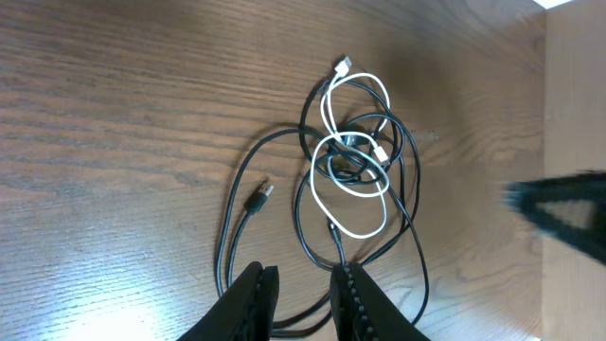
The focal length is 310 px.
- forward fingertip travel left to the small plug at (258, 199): 182 mm
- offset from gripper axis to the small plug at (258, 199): Left 45 mm, down 83 mm
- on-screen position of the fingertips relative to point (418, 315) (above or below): Above
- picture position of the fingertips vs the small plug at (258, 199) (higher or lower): Lower
